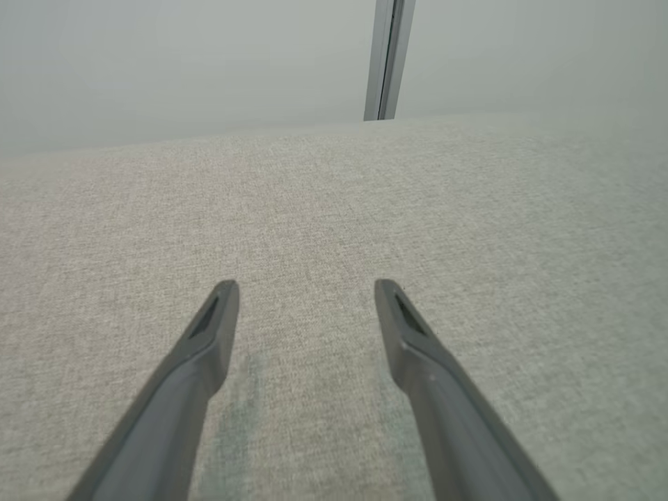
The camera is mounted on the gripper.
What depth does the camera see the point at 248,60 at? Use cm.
Somewhere near 51.3 cm.
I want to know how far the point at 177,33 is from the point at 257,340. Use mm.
Roughly 509 mm.
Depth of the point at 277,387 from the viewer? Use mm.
Looks like 116 mm.
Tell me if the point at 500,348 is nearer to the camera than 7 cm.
no
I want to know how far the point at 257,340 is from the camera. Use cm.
13.0 cm.
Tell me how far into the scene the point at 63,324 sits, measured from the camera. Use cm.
Roughly 13.2 cm from the viewpoint.
